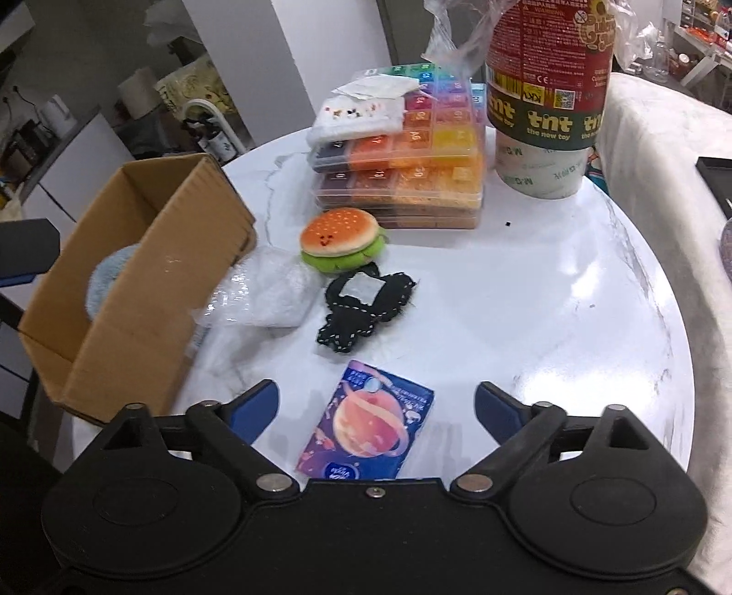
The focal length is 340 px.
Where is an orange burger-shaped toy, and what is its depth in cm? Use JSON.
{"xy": [339, 240], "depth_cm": 22.7}
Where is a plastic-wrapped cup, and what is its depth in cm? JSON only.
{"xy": [537, 172], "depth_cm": 23.5}
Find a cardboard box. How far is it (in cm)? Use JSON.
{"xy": [191, 224], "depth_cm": 21.0}
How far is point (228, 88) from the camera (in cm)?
79.1
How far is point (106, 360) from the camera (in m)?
0.159
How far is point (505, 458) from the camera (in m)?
0.064
